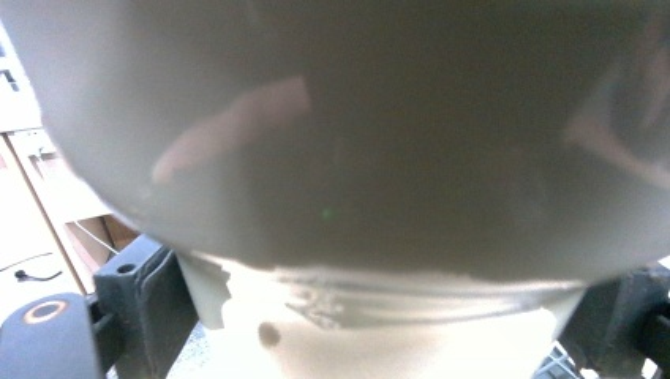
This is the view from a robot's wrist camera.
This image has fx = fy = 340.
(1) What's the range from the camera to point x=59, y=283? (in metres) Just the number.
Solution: 1.42
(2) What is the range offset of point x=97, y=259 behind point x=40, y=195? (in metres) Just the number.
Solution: 0.29
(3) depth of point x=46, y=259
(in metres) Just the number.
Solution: 1.57
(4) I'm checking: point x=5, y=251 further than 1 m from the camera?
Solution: yes
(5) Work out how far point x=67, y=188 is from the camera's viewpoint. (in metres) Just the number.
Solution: 1.18
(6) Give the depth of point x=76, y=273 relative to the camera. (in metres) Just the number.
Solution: 1.30
